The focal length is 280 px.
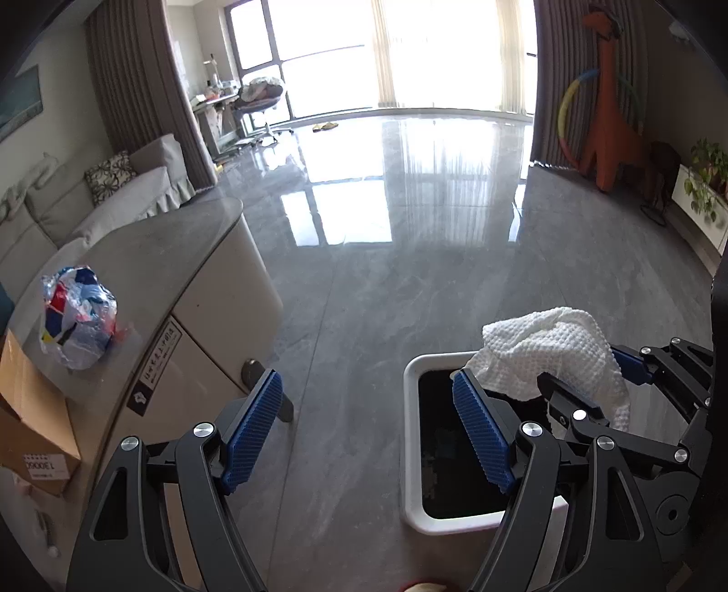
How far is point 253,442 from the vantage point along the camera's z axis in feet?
0.28

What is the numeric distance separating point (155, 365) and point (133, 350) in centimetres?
3.2

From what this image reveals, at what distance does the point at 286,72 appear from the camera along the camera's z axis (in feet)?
8.45

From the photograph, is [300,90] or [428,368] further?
[300,90]

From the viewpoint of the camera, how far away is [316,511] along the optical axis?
1.435 ft

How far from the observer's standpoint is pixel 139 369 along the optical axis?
0.722ft

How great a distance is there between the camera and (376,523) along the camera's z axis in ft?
1.35

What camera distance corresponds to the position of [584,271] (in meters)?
0.75

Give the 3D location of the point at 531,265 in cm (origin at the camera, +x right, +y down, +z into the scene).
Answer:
(55.2, -13.1, 80.4)

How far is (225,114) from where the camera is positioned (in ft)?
8.71

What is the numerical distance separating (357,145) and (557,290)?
1828 mm

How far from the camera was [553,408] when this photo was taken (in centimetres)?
11.3

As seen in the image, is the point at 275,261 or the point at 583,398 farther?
the point at 275,261

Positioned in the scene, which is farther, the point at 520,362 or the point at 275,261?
the point at 275,261

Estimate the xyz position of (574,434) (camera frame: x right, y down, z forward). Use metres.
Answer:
(0.092, 0.057, 0.087)

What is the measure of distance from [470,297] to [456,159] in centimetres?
120.6

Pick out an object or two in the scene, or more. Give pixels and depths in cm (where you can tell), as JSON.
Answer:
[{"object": "crumpled plastic wrapper", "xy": [78, 314]}, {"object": "bench", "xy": [159, 255], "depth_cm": 35.3}, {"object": "white trash bin", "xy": [412, 456], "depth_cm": 24.8}]
